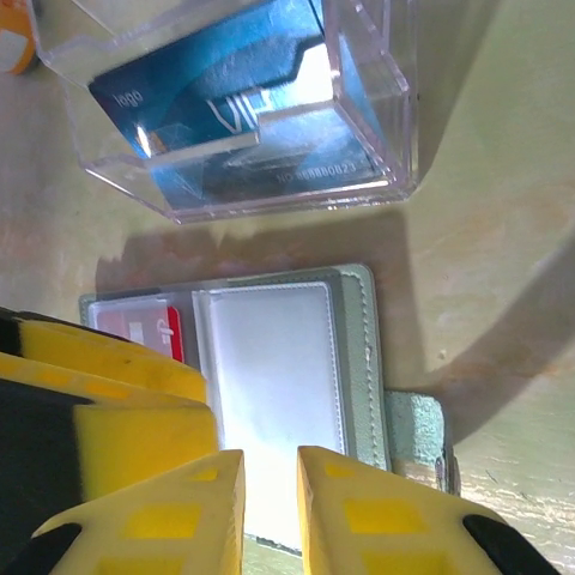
1. If they were matching objects, which would take up fewer pixels in this wrist-camera shot, the blue card seen at (235,108) or the red card seen at (145,330)?
the red card
2. To close the horizontal gap between the red card seen at (145,330) and the gripper by moving only the red card seen at (145,330), should it be shifted left or right?
right
3. If you stood facing the lens, would the blue card seen at (235,108) be on your right compared to the red card seen at (145,330)?
no
4. Is it true that the red card seen at (145,330) is closer to the camera than the blue card seen at (235,108)?
no
5. If y increases upward from the bottom of the image, is the y of the blue card seen at (235,108) minus the y of the red card seen at (145,330) positive or negative?
positive
